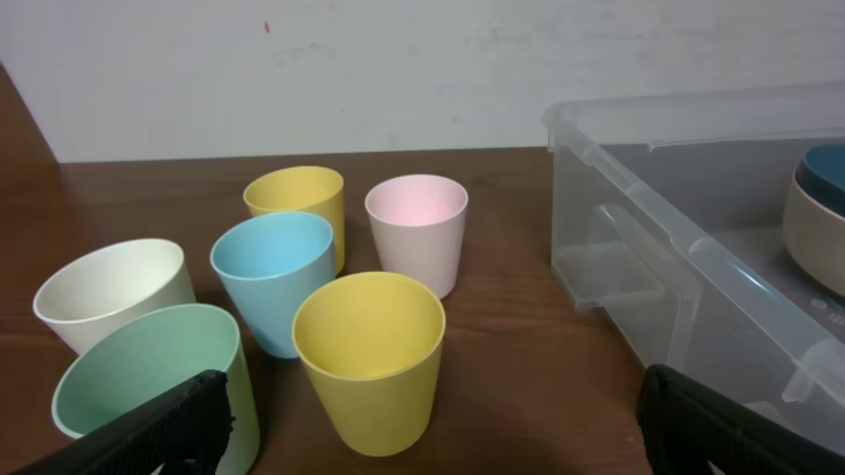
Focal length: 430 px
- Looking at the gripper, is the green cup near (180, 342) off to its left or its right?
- Left
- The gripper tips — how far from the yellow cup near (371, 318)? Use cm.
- About 16.1 cm
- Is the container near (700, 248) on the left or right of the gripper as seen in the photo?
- Right
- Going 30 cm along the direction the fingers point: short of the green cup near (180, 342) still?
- No
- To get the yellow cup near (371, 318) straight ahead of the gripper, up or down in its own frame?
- Down
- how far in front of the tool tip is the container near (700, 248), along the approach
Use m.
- About 0.089 m
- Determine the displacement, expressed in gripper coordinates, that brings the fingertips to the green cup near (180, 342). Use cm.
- Left 13.3 cm / down 8.1 cm / forward 11.3 cm
